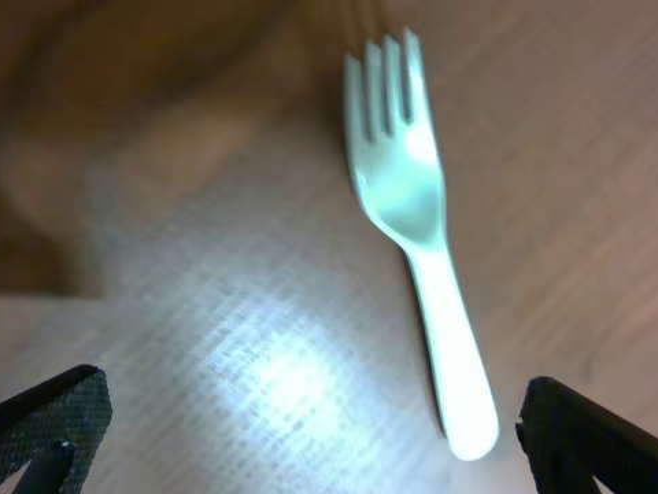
<question>How far away does the point at (225, 391) sit from the point where this was shot, in m? Answer in JSON.</question>
<answer>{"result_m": 0.135}</answer>
<question>Work out how far the point at (129, 206) is from the camera's viewpoint. Report lengths in m. Answer in JSON.</question>
<answer>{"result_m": 0.107}</answer>
<question>Work out how far the point at (236, 415) is from the camera's viewpoint. Report lengths in m. Answer in JSON.</question>
<answer>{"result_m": 0.140}</answer>
<question>am i right that the point at (150, 343) is further from camera than the point at (143, 69)
Answer in JSON.</question>
<answer>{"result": true}</answer>
<question>does the point at (85, 45) sit closer to the lens than the point at (259, 312) does
Answer in JSON.</question>
<answer>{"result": true}</answer>
<question>In three-dimensional space, how far apart are the point at (129, 206) and the point at (236, 415), in m? Answer in JSON.</question>
<answer>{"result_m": 0.074}</answer>
